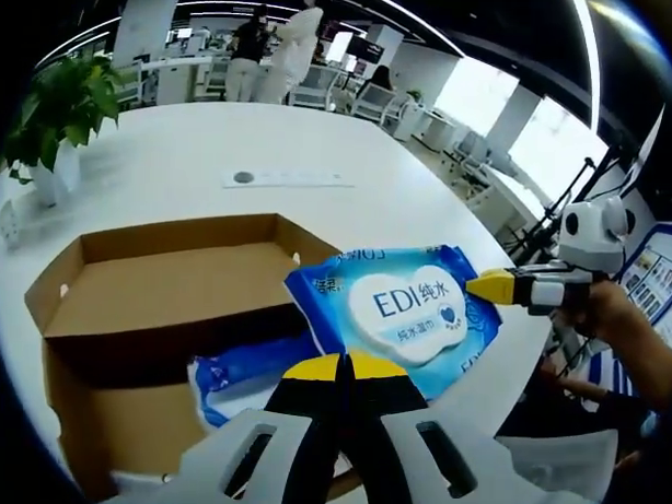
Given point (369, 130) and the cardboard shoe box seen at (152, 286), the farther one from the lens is point (369, 130).
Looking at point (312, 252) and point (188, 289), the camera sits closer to point (188, 289).
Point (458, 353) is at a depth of 14.3 centimeters.
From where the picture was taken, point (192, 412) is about 15.0 centimeters away.
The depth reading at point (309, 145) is 59.0 centimeters.
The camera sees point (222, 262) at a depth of 23.7 centimeters.
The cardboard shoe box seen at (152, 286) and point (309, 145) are 54.2 centimeters apart.
